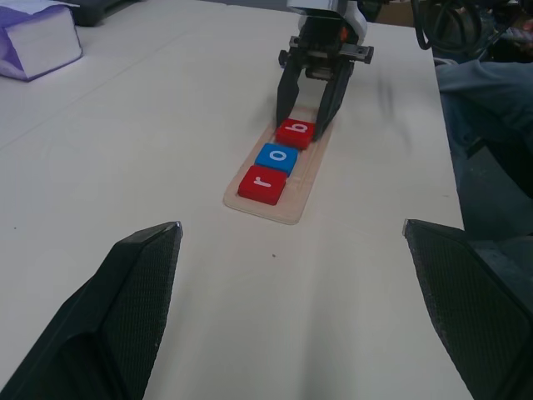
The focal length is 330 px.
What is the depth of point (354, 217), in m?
0.244
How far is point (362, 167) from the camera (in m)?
0.285
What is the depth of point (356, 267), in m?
0.213
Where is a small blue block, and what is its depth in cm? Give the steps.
Position in the image: (278, 157)
Opposite edges: (261, 151), (295, 163)
Size in the image = √((295 - 261)² + (163 - 151)²) = 36 px
Actual size ≈ 3.1 cm
Depth = focal length × actual size / size in the image = 330 × 3.1 / 36 = 28.4 cm
